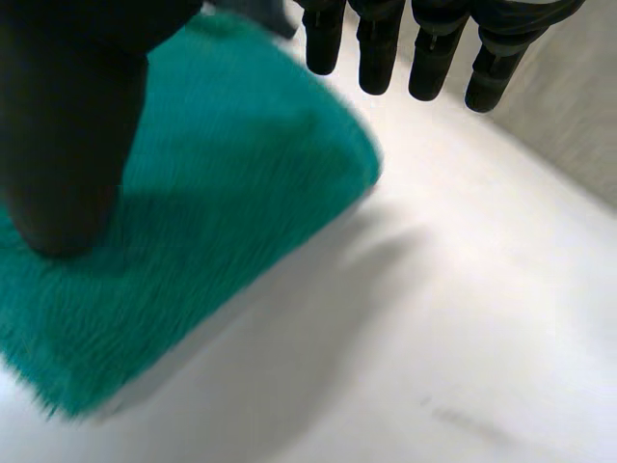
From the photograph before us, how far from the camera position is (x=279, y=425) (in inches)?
5.11

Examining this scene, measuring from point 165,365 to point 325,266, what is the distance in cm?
8.9

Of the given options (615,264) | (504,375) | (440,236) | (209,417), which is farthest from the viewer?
(615,264)

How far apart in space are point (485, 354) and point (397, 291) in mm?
53

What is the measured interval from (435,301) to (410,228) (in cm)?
6.0

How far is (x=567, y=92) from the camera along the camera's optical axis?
523 mm

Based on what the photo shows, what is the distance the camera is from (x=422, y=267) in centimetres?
22.4

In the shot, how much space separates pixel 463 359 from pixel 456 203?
0.157m

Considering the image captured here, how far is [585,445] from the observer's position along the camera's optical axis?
6.85 inches

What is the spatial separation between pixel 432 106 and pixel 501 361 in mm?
400

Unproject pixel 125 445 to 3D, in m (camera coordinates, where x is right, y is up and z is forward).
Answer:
(-0.054, -0.065, 0.113)

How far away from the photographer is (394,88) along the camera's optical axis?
1.629 ft

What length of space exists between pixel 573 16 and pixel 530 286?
17.77 inches

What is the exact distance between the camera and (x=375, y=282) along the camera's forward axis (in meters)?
0.199

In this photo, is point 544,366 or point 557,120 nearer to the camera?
point 544,366

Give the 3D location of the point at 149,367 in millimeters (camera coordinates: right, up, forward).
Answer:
(-54, -48, 131)

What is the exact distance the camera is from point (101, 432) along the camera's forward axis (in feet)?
0.375

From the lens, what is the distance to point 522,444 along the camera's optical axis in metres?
0.160

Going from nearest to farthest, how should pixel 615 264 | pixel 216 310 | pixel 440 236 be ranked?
pixel 216 310 → pixel 440 236 → pixel 615 264

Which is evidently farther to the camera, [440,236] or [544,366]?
[440,236]

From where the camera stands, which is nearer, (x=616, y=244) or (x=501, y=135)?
(x=616, y=244)

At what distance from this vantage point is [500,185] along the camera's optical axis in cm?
38.9

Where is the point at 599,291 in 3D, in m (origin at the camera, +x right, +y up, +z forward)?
(0.234, -0.050, 0.299)
